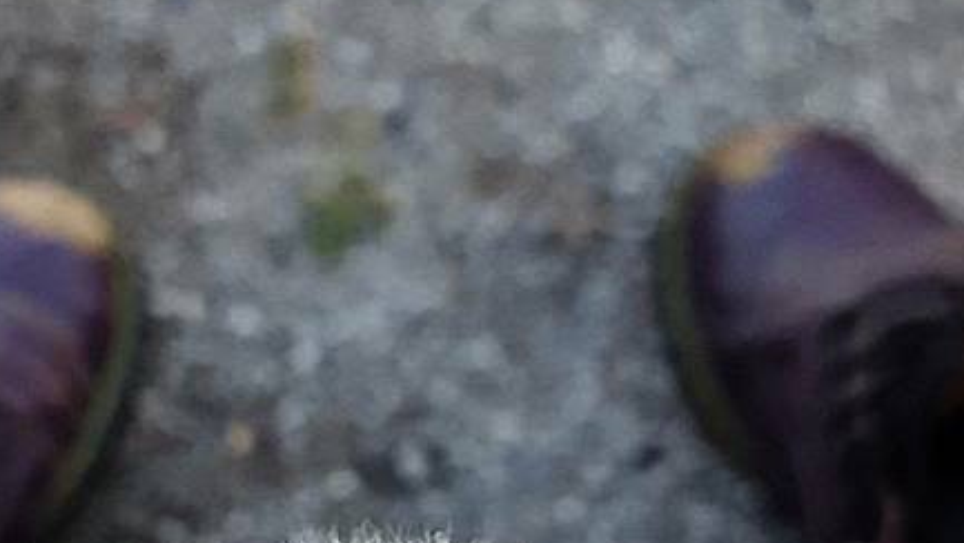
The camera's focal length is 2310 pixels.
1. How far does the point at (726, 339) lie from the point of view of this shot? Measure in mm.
1120 millimetres.
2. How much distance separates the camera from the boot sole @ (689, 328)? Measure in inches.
44.5 inches.
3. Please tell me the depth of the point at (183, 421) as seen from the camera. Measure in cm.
114.2 centimetres.
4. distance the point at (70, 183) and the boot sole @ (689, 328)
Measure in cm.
32.0 centimetres.
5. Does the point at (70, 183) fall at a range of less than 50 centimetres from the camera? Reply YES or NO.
NO.
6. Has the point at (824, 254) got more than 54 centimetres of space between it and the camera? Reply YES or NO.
YES.
